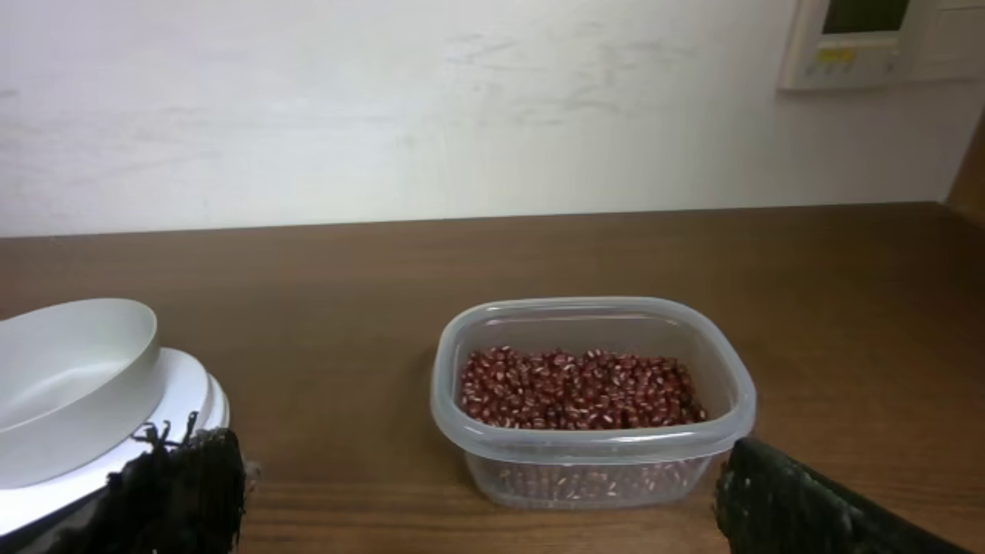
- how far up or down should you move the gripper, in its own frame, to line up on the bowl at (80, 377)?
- Shift 4.8 inches down.
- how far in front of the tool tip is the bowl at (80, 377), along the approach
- Around 7.4 inches forward.
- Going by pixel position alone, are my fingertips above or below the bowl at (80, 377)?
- The fingertips appear below the bowl at (80, 377) in the picture.
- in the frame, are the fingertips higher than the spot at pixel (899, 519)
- Yes.
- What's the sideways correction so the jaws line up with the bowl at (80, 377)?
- Just about 10.4 inches left.
